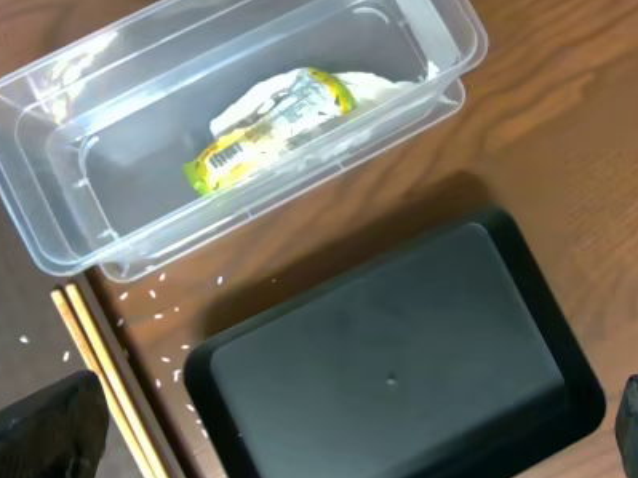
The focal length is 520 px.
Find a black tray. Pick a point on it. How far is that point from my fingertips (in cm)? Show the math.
Where the fingertips would meet: pixel (353, 419), depth ≈ 9.5 cm
Black tray: pixel (386, 394), depth ≈ 40.6 cm
Forward = object depth - fingertip depth = 40.6 - 9.5 = 31.1 cm
Right of the fingertips ≈ 2.5 cm
Down from the fingertips ≈ 9.4 cm
Total distance = sqrt(forward^2 + right^2 + down^2) = sqrt(31.1^2 + 2.5^2 + 9.4^2) = 32.6 cm
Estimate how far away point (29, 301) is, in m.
0.403
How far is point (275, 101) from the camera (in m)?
0.408
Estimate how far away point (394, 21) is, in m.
0.435
